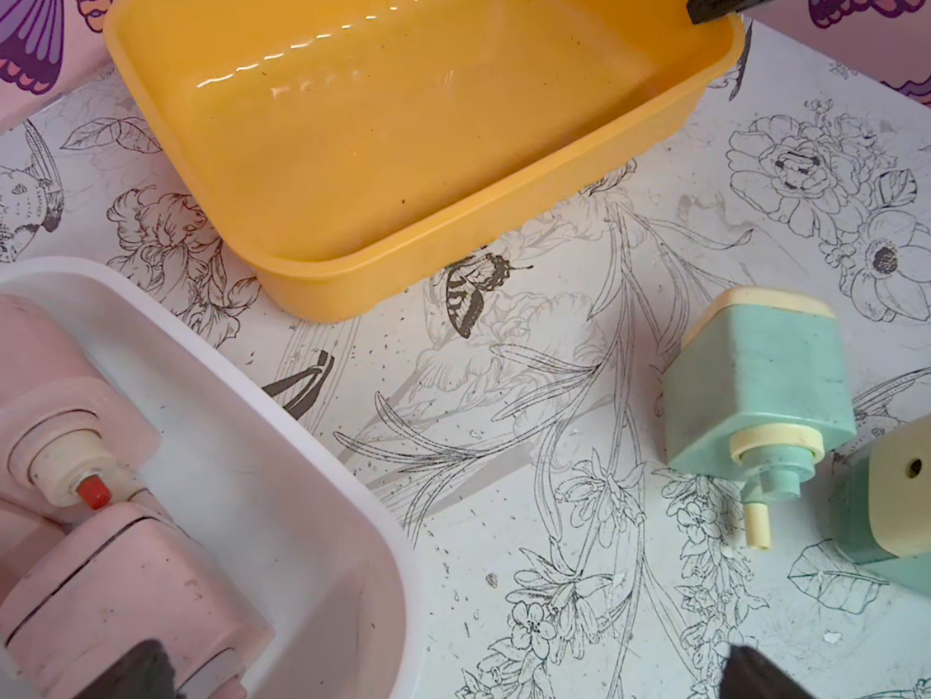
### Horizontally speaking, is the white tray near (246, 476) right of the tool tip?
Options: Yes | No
No

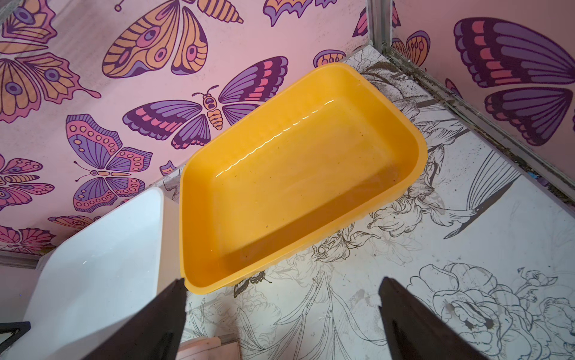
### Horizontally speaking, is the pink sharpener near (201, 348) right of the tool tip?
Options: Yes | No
No

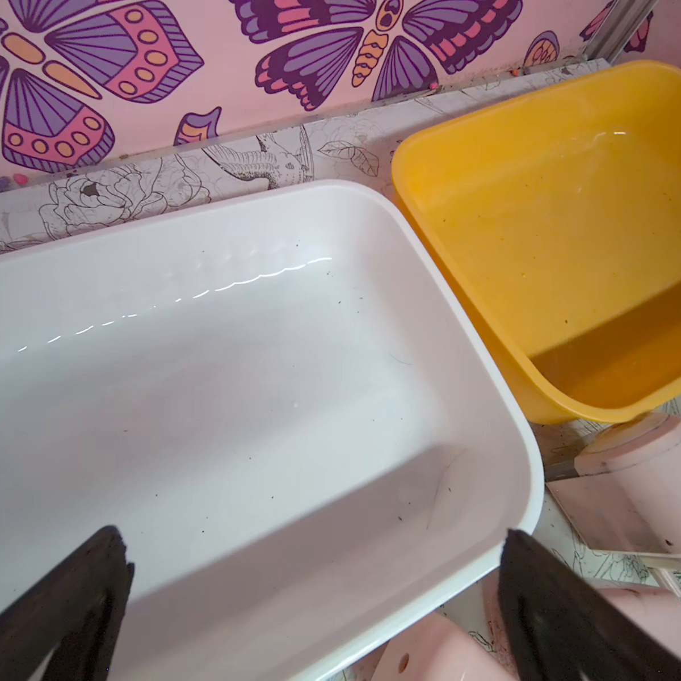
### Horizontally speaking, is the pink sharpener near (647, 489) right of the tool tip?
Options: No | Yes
Yes

